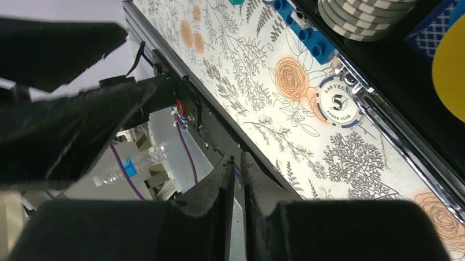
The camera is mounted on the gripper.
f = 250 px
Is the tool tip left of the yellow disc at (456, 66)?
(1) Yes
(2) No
1

